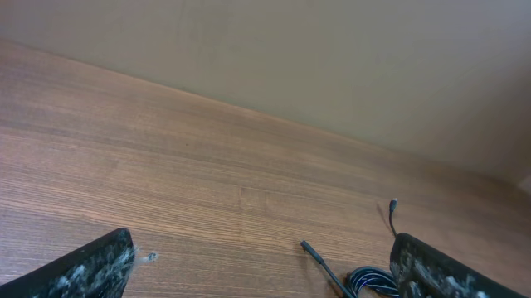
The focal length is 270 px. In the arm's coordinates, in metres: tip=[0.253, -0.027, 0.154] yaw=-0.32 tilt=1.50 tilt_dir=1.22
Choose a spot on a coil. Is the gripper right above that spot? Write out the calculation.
Coil: at (369, 280)
Spot straight below the gripper: below the picture
Offset right in the picture ≈ 0.182 m
Offset up in the picture ≈ 0.125 m
Picture right, in the arm's axes = (cos(yaw), sin(yaw)) = (cos(-0.32), sin(-0.32)) = (0.949, -0.315)
Picture up, in the arm's axes = (-sin(yaw), cos(yaw)) = (0.315, 0.949)
Move = offset right * picture right + offset up * picture up = 0.182 * (0.949, -0.315) + 0.125 * (0.315, 0.949) = (0.212, 0.061) m
Goal = tip + move = (0.253, -0.027) + (0.212, 0.061) = (0.465, 0.034) m
Distance to move = sqrt(0.212^2 + 0.061^2) = 0.221 m
Lined up (within 0.02 m)? 0.221 >= 0.02, so no
